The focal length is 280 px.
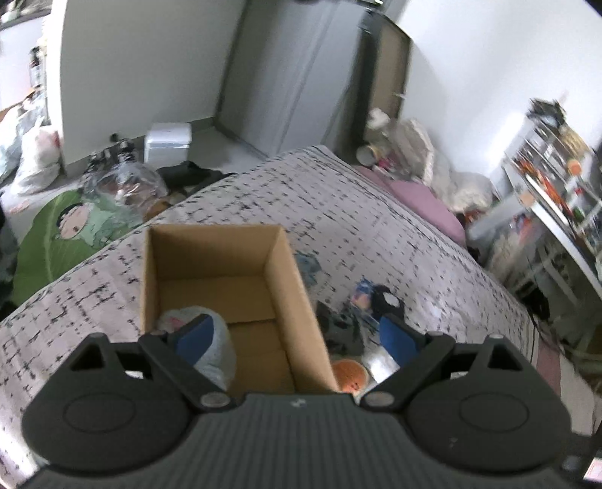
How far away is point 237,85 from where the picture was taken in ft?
4.377

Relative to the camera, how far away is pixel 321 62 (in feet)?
3.439

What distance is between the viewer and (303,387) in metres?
0.272

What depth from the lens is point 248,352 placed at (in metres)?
0.305

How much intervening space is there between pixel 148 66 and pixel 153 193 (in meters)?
0.606

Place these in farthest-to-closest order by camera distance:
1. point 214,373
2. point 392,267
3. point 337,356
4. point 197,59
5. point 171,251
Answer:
1. point 197,59
2. point 392,267
3. point 337,356
4. point 171,251
5. point 214,373

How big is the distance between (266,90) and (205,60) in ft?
1.216

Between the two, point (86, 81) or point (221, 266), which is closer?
point (221, 266)

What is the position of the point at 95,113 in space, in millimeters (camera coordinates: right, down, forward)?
(-875, -569, 861)

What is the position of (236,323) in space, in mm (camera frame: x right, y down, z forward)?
(-78, 95, 323)

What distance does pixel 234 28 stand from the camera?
1.126 meters

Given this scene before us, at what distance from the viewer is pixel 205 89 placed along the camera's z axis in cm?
130.6

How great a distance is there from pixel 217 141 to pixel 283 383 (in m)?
1.461

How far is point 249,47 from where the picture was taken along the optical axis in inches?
46.37

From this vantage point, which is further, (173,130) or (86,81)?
(173,130)

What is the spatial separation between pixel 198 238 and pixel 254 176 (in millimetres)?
254

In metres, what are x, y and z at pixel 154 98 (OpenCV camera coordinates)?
(-0.699, -0.708, 1.085)

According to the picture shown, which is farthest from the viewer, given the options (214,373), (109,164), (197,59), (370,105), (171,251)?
(197,59)

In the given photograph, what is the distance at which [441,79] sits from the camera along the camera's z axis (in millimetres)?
823

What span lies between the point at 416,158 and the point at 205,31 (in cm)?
114.8

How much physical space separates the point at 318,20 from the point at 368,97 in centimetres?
63.0

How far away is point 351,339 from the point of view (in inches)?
13.23

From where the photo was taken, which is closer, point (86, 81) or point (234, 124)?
point (86, 81)
